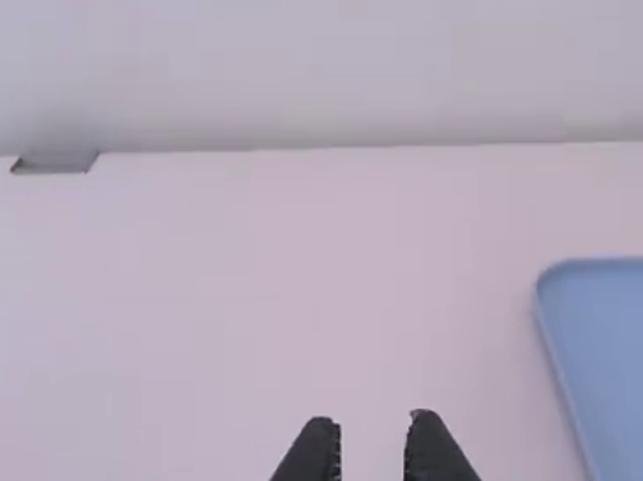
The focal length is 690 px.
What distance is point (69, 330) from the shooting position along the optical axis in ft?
1.340

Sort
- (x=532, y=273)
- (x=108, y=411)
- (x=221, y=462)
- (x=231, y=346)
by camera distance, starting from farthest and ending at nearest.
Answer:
1. (x=532, y=273)
2. (x=231, y=346)
3. (x=108, y=411)
4. (x=221, y=462)

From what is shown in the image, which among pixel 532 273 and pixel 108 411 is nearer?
pixel 108 411

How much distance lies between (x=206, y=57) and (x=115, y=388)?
292 millimetres

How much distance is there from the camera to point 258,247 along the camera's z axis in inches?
18.27

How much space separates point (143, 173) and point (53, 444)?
0.851 ft

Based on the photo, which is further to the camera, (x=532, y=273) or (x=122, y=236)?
(x=122, y=236)

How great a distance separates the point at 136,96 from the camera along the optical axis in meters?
0.579

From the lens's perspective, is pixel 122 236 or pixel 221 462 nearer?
pixel 221 462

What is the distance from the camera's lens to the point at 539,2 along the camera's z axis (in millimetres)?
517

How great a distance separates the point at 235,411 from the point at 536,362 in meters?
0.160

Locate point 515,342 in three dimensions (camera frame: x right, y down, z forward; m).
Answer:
(0.108, 0.057, 0.381)

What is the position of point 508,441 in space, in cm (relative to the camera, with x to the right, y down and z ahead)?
(8.9, 9.5, 32.9)

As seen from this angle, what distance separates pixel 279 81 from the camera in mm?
567

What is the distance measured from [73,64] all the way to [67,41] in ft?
0.062

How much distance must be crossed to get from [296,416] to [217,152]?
0.289 m

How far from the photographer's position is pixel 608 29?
20.67 inches

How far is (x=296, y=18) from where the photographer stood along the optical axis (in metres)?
0.536

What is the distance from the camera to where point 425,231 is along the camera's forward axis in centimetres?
47.0

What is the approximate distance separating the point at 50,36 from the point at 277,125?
0.193 metres

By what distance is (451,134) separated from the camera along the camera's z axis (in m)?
0.584

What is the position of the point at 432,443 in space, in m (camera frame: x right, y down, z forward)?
(0.013, 0.024, 0.082)

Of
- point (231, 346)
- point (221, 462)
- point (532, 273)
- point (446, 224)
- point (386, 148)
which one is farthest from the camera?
point (386, 148)
